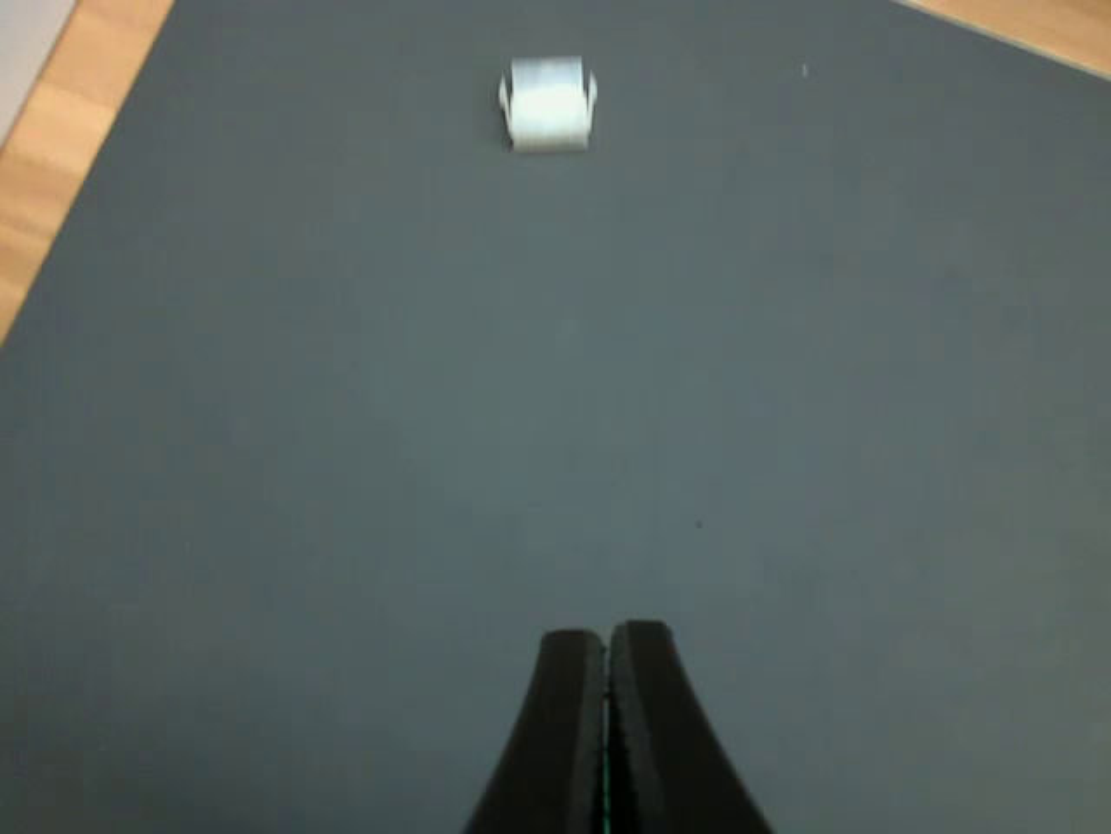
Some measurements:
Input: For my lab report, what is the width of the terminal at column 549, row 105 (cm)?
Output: 3.0 centimetres
